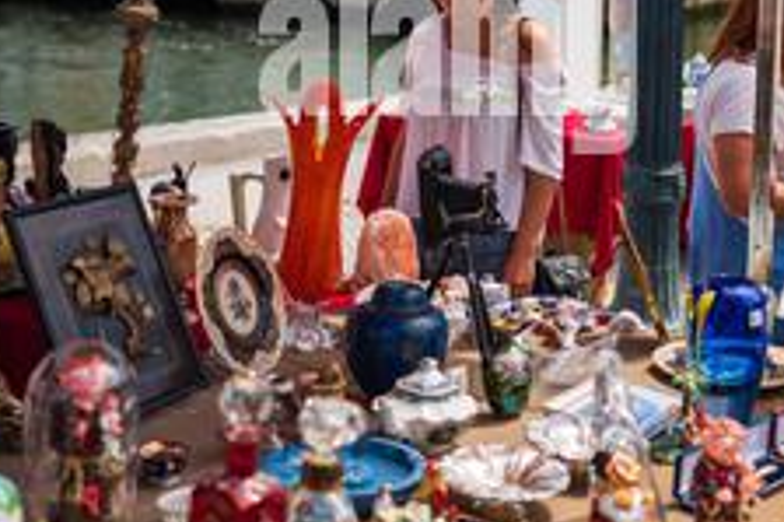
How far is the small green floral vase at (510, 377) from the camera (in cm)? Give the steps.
Edge pixels: (505, 336), (505, 419)
True size: about 14.2 cm
Size in pixels = 419 - 336 = 83 px
Focal length: about 1360 px
Depth = focal length * true size / size in pixels = 1360 * 14.2 / 83 = 232.7 cm
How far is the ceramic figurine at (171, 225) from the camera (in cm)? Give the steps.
Edge pixels: (171, 165), (194, 302)
True size: about 28.1 cm
Size in pixels = sqrt((194 - 171)^2 + (302 - 165)^2) = 139 px
Depth = focal length * true size / size in pixels = 1360 * 28.1 / 139 = 274.9 cm
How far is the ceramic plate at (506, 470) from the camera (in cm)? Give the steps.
Edge pixels: (442, 473), (570, 473)
True size: about 19.1 cm
Size in pixels = 570 - 442 = 128 px
Depth = focal length * true size / size in pixels = 1360 * 19.1 / 128 = 202.9 cm
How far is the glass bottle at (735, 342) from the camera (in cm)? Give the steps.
Edge pixels: (740, 276), (734, 420)
True size: about 24.5 cm
Size in pixels = sqrt((740 - 734)^2 + (420 - 276)^2) = 144 px
Depth = focal length * true size / size in pixels = 1360 * 24.5 / 144 = 231.4 cm
